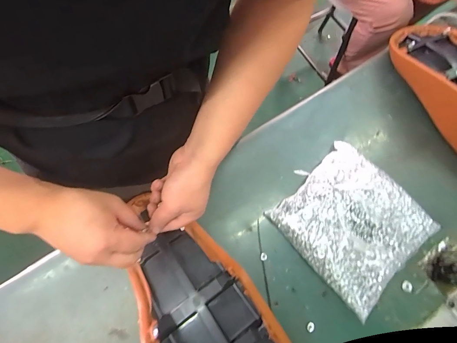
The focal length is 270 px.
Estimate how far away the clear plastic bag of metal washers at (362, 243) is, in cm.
53.4
